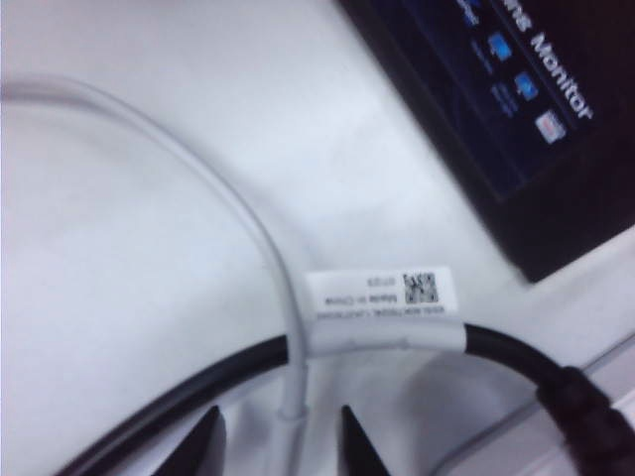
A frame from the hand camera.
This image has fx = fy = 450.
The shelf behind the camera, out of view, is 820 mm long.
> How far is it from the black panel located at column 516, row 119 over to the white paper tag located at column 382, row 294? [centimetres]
8.2 cm
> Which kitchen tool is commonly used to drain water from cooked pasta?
A colander
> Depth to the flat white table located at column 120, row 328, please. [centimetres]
11.4 cm
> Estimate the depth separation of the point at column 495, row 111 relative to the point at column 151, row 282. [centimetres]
2.8 cm
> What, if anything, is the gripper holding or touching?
A white cable runs down between the gripper's fingers, but it isn't clear whether they are touching it.
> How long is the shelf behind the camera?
The shelf behind the camera is 820 mm long.
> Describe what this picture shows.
A white cable crosses over a black cable with a printed white label on a white surface, with part of a dark screen or panel at the upper right and two dark gripper tips at the bottom edge.
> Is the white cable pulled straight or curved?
Curved
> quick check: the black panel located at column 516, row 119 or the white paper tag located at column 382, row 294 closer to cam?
the white paper tag
